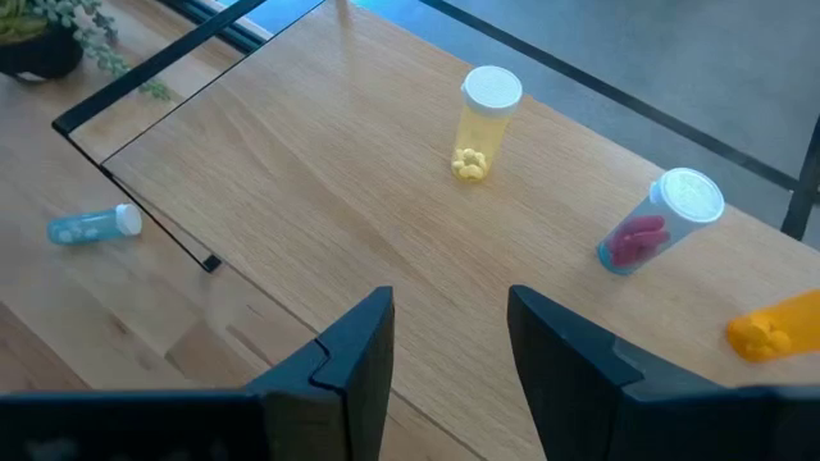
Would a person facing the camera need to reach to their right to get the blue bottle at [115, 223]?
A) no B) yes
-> B) yes
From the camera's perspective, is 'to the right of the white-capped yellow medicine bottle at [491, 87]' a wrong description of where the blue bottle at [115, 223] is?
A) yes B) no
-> A) yes
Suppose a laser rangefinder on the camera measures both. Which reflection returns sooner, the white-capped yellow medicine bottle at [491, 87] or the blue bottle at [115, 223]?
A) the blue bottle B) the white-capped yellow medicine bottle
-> B) the white-capped yellow medicine bottle
